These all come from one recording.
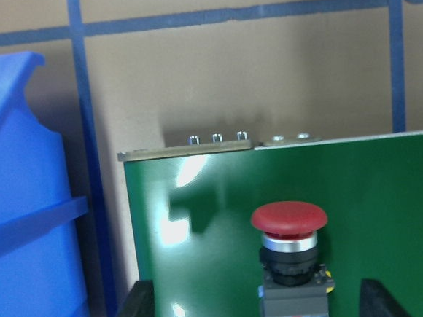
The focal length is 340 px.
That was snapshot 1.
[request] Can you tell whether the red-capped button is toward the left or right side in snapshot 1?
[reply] right
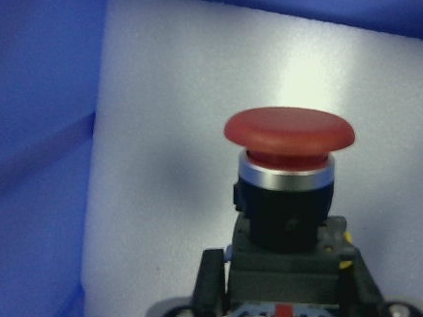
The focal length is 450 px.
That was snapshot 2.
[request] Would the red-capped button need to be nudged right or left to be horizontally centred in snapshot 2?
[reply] left
